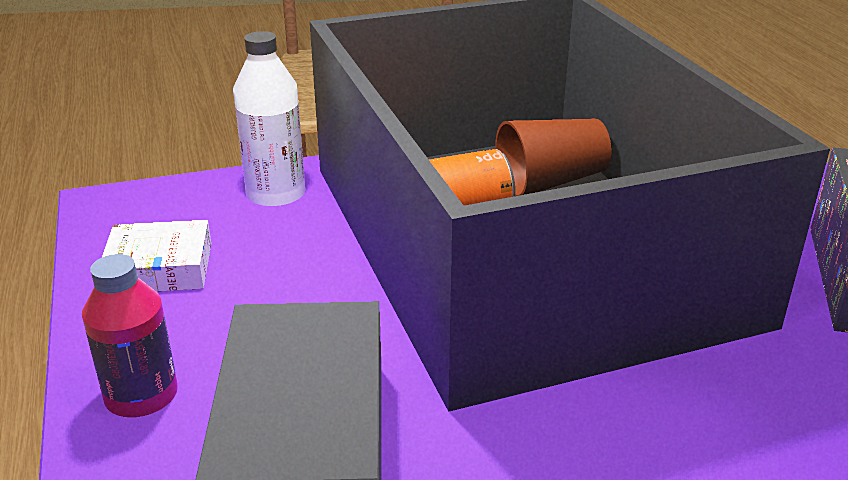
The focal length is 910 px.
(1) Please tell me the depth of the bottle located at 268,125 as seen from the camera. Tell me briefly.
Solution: I'd say 35.1 inches.
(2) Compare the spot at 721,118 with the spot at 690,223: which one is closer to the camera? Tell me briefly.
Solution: The spot at 690,223 is in front.
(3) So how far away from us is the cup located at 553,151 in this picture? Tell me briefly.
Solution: 35.8 inches from the camera.
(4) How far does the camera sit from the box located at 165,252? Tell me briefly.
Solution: I'd say 32.2 inches.
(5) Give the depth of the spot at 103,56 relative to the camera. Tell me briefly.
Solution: Roughly 135.9 inches.
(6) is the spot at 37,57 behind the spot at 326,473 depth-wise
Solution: Yes
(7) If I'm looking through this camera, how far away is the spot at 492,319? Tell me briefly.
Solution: The camera is 25.7 inches from the spot at 492,319.
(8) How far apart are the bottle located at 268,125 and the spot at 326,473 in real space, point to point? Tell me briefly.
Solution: Looks like 17.3 inches.
